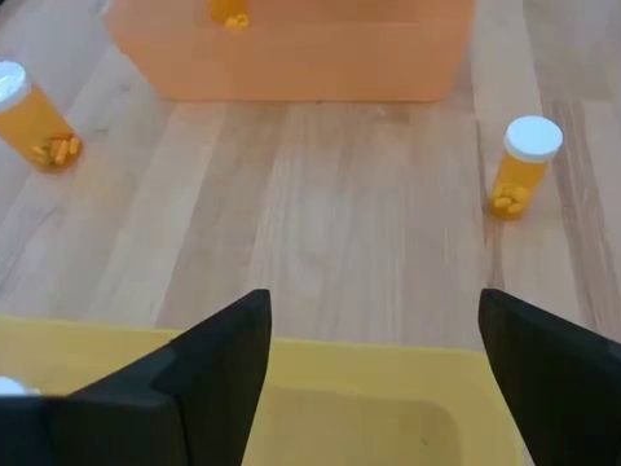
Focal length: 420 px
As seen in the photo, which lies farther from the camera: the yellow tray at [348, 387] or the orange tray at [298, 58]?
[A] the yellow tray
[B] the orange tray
[B] the orange tray
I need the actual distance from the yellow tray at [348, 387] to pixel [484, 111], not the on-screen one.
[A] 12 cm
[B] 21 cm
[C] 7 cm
[B] 21 cm
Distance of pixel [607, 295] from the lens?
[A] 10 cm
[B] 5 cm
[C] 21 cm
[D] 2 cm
[C] 21 cm
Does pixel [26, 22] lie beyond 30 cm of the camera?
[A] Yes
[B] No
[A] Yes
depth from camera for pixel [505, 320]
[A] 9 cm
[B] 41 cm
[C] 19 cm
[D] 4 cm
[A] 9 cm
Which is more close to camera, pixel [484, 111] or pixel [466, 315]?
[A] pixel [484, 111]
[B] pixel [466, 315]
[B] pixel [466, 315]
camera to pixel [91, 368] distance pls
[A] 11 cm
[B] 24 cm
[B] 24 cm
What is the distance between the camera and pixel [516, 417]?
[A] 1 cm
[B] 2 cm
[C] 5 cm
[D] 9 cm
[D] 9 cm
